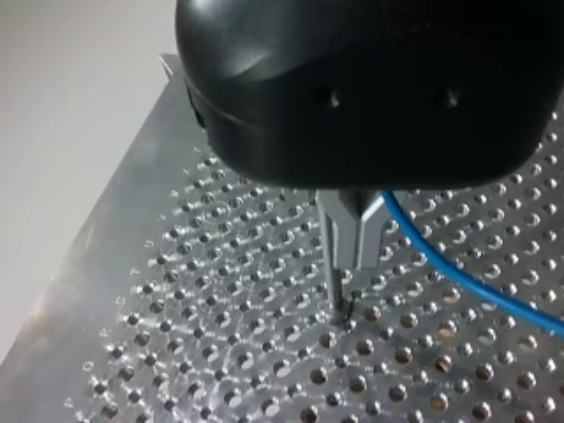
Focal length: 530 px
the spot at column 145, row 18 distance to camera (metres)	0.529
sensor-to-spot at column 191, row 302 distance (metres)	0.308
proximity winner the spot at column 113, row 180 vs the spot at column 192, row 385	spot at column 192, row 385
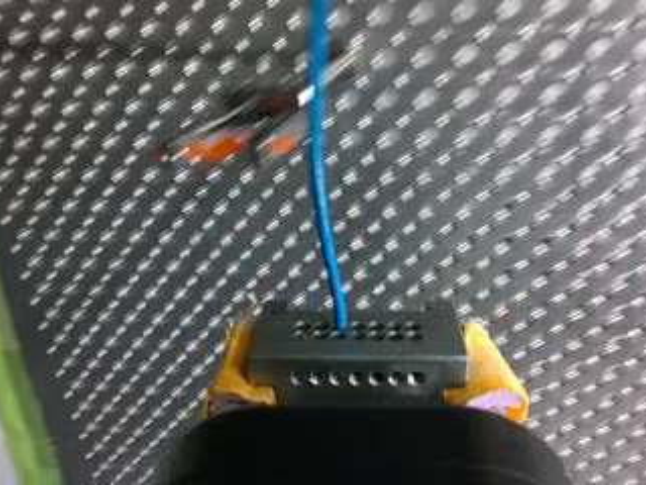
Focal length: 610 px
the spot at column 590, row 63 distance to camera (metres)	0.278
sensor-to-spot at column 105, row 47 distance (metres)	0.333
proximity winner the spot at column 124, row 378 vs the spot at column 495, row 45	spot at column 495, row 45
